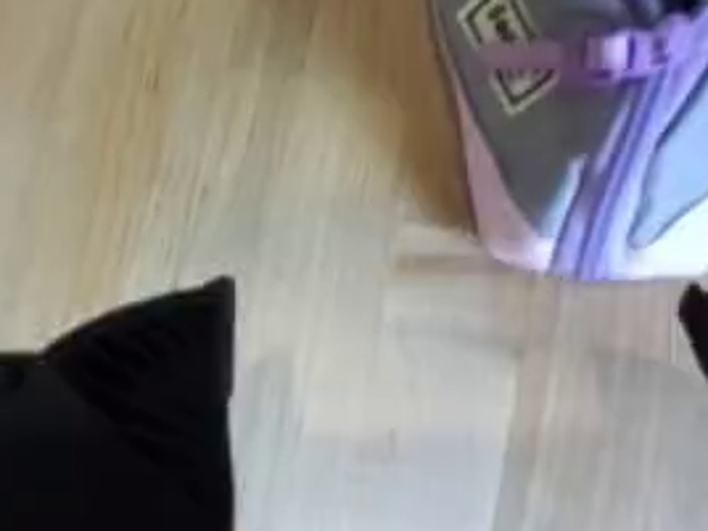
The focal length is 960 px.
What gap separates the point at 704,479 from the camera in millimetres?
305

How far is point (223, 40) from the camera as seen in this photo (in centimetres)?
35.8

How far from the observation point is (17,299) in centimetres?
34.0

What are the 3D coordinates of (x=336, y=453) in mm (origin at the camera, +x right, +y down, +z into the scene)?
(-6, 61, 316)

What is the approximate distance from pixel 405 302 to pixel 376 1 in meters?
0.113

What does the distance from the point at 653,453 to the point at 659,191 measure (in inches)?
3.27

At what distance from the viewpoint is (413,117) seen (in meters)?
0.343

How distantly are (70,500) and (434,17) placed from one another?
0.876ft

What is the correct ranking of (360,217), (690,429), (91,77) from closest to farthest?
1. (690,429)
2. (360,217)
3. (91,77)

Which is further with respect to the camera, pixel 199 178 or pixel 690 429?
pixel 199 178

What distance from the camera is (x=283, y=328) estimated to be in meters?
0.328

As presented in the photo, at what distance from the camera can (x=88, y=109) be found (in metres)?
0.356

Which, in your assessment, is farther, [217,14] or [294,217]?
[217,14]

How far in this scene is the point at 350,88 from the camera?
34.8 cm

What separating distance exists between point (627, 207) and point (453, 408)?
8.5 cm

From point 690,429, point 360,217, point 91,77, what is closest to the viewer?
point 690,429

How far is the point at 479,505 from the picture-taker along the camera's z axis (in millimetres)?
308

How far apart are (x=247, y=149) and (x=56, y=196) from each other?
0.074m

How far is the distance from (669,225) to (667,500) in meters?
0.083

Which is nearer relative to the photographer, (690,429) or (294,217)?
(690,429)

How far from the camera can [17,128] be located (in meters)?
0.357

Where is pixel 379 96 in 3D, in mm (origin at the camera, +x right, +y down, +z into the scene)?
(8, -60, 346)

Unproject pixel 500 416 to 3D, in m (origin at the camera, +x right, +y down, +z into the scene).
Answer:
(0.046, 0.048, 0.314)
